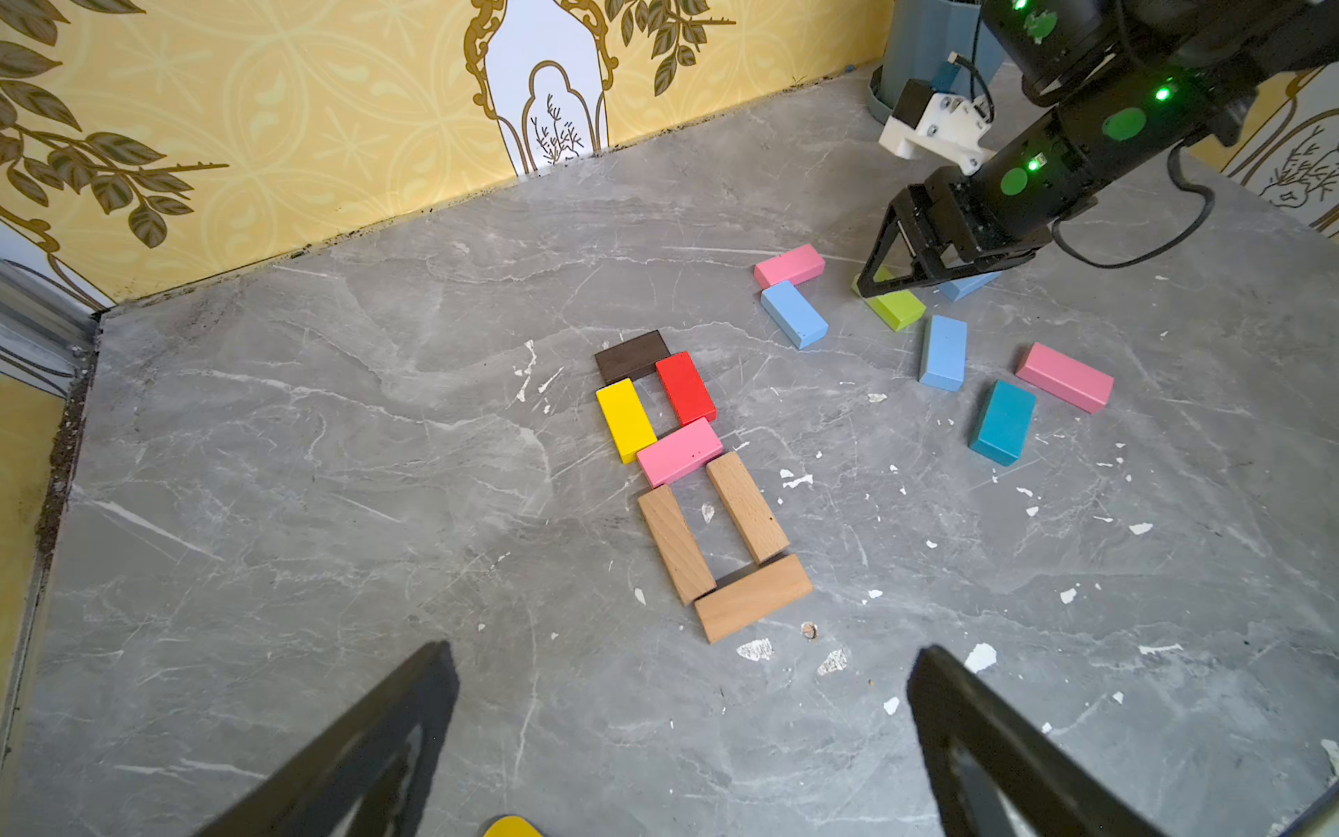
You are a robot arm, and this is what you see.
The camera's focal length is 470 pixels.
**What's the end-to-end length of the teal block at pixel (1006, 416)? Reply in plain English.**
Probably 0.060 m.

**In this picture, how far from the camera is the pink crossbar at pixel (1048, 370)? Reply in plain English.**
The depth is 0.369 m.

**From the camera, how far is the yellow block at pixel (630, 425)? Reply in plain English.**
0.362 m, roughly.

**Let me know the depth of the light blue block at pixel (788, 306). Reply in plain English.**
It's roughly 0.413 m from the lens.

